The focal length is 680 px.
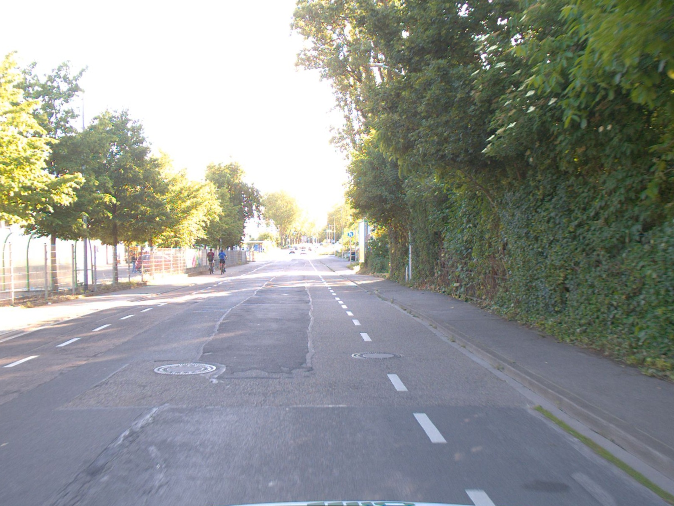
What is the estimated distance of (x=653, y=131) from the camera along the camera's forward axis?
926cm

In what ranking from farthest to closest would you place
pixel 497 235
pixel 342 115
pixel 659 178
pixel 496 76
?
pixel 342 115 > pixel 497 235 > pixel 496 76 > pixel 659 178

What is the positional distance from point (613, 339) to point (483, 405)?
373 centimetres

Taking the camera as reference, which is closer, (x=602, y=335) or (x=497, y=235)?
(x=602, y=335)

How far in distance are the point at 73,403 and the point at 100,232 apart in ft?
82.5

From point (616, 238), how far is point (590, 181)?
3.74ft

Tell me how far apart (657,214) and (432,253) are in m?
13.4

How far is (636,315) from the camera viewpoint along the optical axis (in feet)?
30.6

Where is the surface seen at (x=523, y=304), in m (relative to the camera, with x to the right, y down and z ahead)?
(3.68, 0.96, 13.47)

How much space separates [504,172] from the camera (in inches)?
533

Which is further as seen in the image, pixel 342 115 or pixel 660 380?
pixel 342 115

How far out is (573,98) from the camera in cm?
870

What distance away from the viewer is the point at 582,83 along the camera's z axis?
27.3 ft

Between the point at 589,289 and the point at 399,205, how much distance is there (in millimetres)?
15985

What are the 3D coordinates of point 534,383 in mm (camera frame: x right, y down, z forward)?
(2244, 1411, 7780)

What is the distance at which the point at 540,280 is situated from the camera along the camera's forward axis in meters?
12.4

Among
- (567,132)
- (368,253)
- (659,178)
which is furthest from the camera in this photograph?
(368,253)

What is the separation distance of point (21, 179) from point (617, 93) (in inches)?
504

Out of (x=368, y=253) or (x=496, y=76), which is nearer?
(x=496, y=76)

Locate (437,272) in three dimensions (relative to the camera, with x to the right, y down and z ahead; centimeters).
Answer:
(336, 62, 2280)

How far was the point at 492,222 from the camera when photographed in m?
15.8

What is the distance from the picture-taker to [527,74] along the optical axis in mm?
9977

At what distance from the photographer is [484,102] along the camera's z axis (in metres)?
10.4
